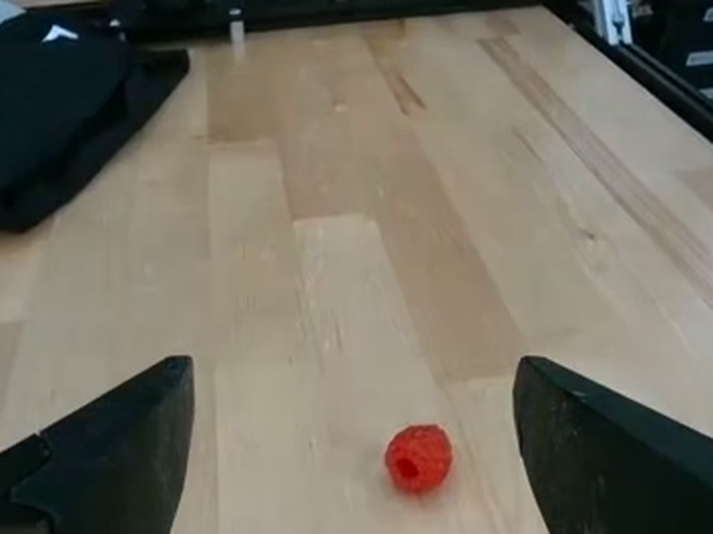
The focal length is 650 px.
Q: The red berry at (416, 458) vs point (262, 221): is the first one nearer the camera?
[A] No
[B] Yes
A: B
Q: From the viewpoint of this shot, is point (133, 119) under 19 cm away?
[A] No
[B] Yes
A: A
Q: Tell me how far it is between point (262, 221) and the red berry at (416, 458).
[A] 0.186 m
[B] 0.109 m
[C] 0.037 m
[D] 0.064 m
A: A
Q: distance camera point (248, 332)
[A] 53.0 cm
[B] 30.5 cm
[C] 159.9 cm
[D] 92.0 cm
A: B
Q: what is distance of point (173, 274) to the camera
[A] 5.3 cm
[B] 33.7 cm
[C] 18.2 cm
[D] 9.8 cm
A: B
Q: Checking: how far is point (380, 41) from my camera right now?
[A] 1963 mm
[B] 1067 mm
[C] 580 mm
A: C
